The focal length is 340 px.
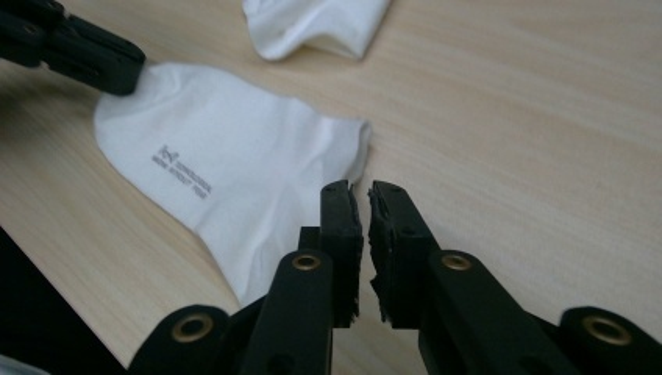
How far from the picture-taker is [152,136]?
0.589 feet

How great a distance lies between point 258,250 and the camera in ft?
0.46

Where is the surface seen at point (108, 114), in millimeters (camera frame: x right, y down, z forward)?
(-126, -41, 191)

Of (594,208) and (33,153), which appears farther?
(33,153)

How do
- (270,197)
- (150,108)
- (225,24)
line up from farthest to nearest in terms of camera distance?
(225,24) > (150,108) > (270,197)

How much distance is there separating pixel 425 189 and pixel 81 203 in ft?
0.55

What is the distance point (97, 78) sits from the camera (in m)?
0.18

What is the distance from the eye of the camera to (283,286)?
0.06 meters

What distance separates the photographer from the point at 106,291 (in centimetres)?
14.6

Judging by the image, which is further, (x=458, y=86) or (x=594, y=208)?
(x=458, y=86)

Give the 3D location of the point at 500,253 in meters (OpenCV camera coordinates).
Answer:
(0.065, 0.025, 0.129)

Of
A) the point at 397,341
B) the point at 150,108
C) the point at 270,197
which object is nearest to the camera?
the point at 397,341

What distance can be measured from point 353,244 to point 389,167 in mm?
86

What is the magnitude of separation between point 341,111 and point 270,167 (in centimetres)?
4.6

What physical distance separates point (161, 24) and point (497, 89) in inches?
8.68

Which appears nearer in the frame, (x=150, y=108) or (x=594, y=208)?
(x=594, y=208)

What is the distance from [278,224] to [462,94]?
0.11 metres

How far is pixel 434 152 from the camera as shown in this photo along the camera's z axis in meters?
0.15

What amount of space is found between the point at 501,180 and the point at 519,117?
3.5cm

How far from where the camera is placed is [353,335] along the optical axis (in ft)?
0.40

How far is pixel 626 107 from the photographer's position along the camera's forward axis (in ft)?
0.49

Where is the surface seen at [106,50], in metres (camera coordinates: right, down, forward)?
(-0.120, -0.073, 0.181)

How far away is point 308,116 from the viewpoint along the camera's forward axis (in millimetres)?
172
